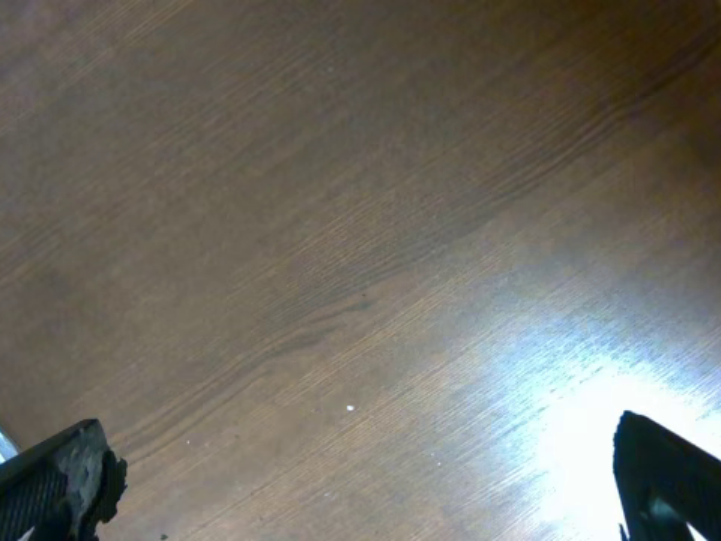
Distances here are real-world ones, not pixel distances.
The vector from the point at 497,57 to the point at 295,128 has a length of 6.7 in.
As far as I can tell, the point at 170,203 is 14.8 in from the camera.
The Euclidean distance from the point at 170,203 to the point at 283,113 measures 4.4 in.
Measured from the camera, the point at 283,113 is 14.9 in away.
